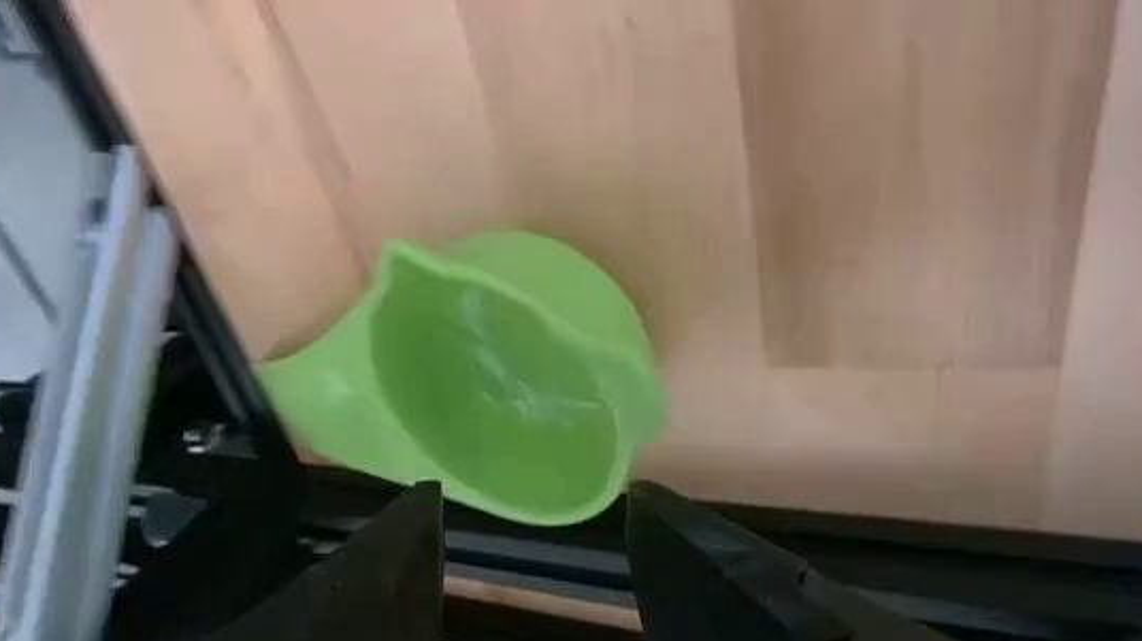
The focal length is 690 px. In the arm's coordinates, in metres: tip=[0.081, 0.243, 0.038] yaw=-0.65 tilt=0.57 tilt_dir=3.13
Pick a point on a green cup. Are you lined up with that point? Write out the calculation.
Green cup: at (506, 405)
Going straight down, the gripper lands at: (601, 408)
Offset right in the picture ≈ -0.023 m
Offset up in the picture ≈ -0.013 m
Picture right, in the arm's axes = (cos(yaw), sin(yaw)) = (cos(-0.65), sin(-0.65)) = (0.796, -0.605)
Picture up, in the arm's axes = (-sin(yaw), cos(yaw)) = (0.605, 0.796)
Move = offset right × picture right + offset up × picture up = -0.023 × (0.796, -0.605) + (-0.013) × (0.605, 0.796) = (-0.026, 0.004) m
Goal = tip + move = (0.081, 0.243) + (-0.026, 0.004) = (0.055, 0.247) m
Length of the move = √((-0.026)² + 0.004²) = 0.026 m
Lined up (within 0.02 m)? 0.026 ≥ 0.02, so no
